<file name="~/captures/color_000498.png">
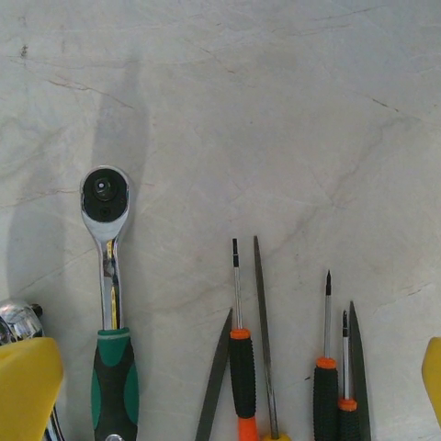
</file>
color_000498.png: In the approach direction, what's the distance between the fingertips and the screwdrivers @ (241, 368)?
About 7.3 centimetres
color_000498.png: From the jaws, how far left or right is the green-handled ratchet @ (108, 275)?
7.1 centimetres to the left
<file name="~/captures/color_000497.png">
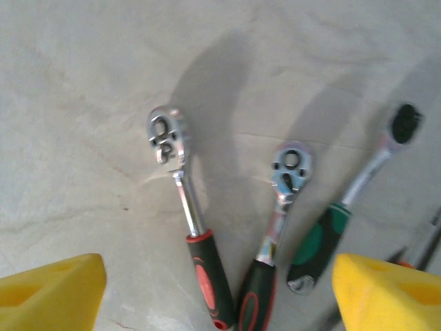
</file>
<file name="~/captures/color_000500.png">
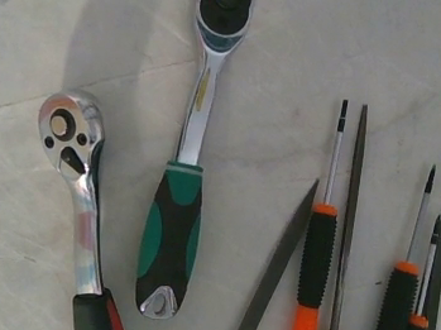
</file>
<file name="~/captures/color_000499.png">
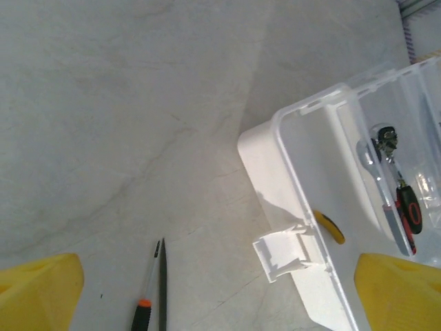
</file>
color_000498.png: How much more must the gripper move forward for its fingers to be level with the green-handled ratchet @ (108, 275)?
About 9.5 centimetres
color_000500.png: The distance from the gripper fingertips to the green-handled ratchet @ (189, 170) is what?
About 12.2 centimetres
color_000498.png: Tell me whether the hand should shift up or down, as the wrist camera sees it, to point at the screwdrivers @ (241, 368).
Down
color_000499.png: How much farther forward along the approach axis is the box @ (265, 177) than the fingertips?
About 18.0 centimetres
